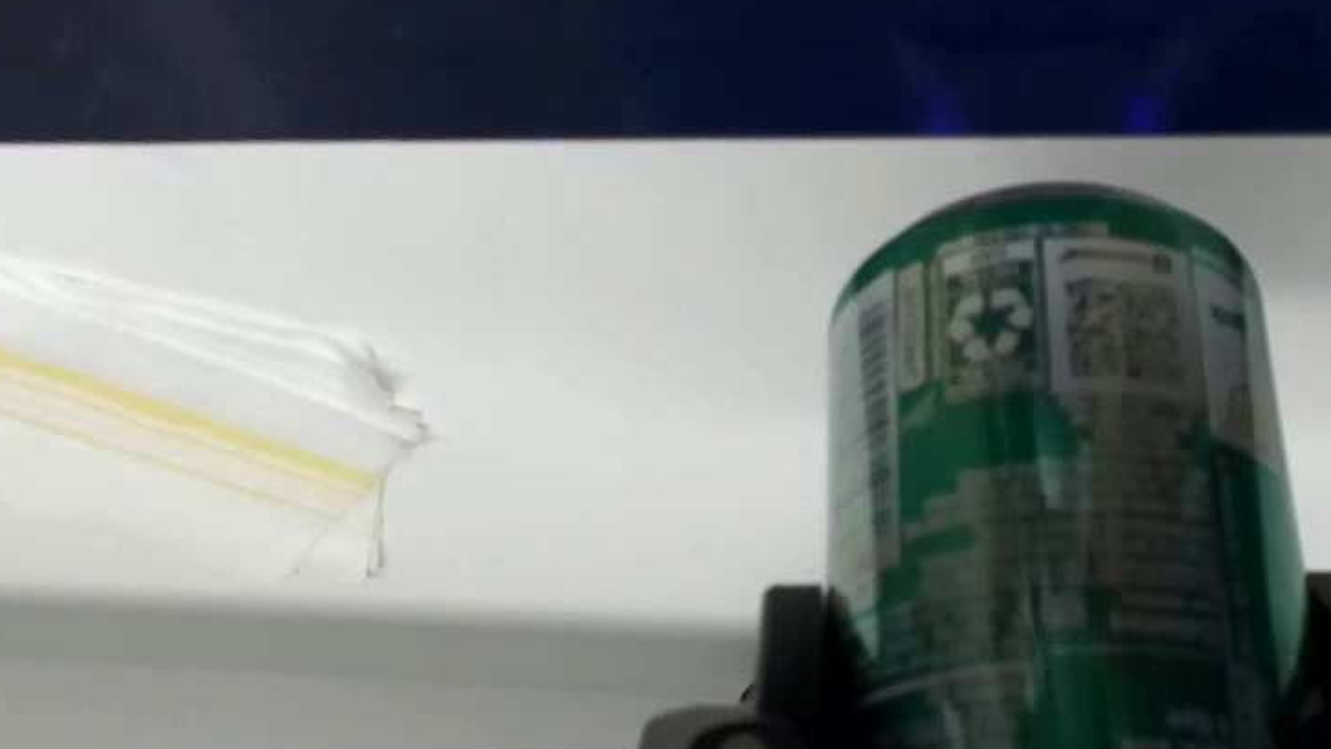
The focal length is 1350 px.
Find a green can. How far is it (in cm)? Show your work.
Pixel: (1063, 520)
Opposite edges: (833, 595), (1299, 548)
Size in pixels = √((1299 - 833)² + (595 - 548)²) = 468 px
Actual size ≈ 5.2 cm
Distance = focal length × actual size / size in pixels = 1350 × 5.2 / 468 = 15.0 cm
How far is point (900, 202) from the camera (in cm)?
25.0
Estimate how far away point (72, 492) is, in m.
0.426
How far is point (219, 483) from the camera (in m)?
0.406
